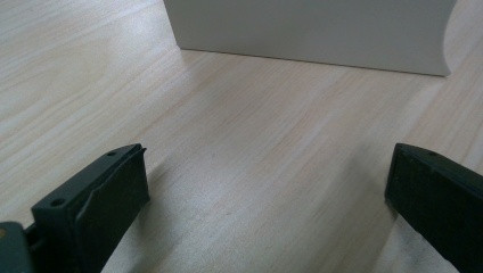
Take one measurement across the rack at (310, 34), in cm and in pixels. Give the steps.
Real span ~ 12.6 cm
Edges: (175, 38), (443, 38)
Span in the image = 443 - 175 = 268 px
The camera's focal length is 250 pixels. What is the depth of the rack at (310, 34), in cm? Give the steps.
Distance from the camera = focal length * real span / span in the image = 250 * 12.6 / 268 = 11.8 cm
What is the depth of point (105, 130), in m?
0.112
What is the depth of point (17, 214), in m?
0.095
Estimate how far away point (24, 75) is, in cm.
12.6
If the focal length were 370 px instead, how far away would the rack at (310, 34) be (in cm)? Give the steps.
Distance from the camera = focal length * real span / span in the image = 370 * 12.6 / 268 = 17.4 cm
